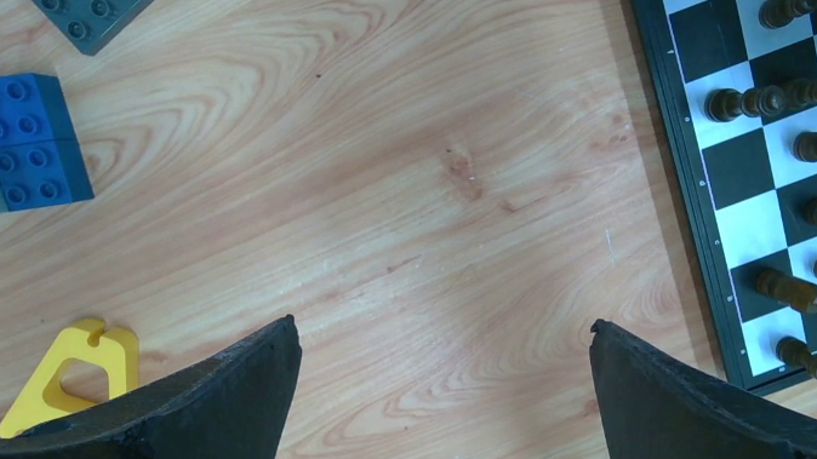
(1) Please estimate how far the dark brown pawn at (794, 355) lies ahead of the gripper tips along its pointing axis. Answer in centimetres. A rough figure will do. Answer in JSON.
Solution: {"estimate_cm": 7}
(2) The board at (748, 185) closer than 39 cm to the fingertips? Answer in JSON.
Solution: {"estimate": true}
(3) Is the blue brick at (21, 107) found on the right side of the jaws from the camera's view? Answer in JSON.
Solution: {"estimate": false}
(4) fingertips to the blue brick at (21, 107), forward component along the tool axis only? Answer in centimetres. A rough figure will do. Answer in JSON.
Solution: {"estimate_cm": 14}
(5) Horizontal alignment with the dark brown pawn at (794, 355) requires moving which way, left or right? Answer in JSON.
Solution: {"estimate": "right"}
